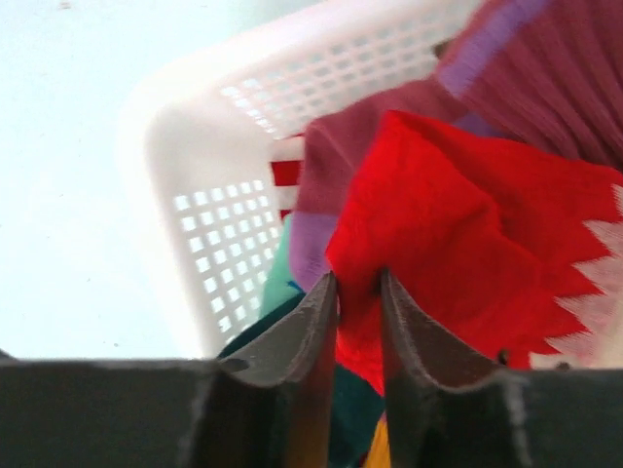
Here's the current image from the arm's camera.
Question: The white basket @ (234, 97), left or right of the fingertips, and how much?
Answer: 57 millimetres to the left

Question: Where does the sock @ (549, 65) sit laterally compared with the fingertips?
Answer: 67 millimetres to the right

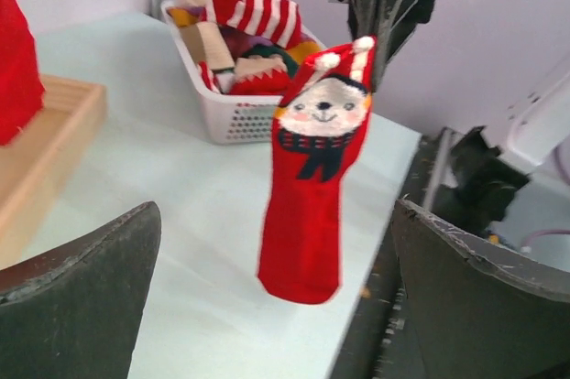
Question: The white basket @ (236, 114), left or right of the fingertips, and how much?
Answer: 56 millimetres to the left

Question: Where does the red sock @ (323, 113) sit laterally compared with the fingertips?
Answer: 27 millimetres to the right

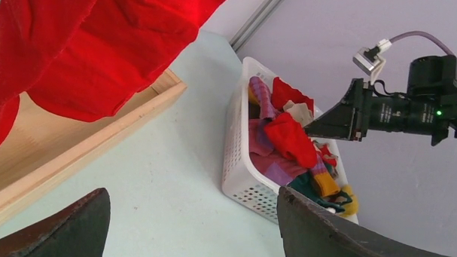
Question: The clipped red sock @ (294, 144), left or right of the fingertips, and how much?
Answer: 163 millimetres to the right

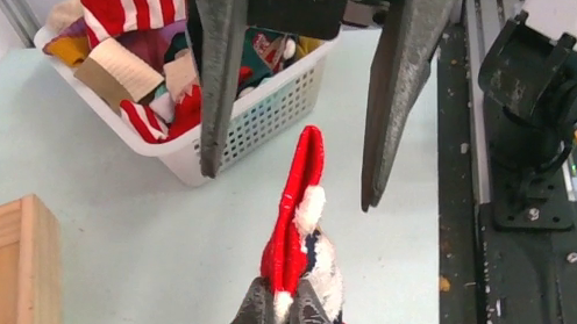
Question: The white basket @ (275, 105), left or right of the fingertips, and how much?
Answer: 14 millimetres to the left

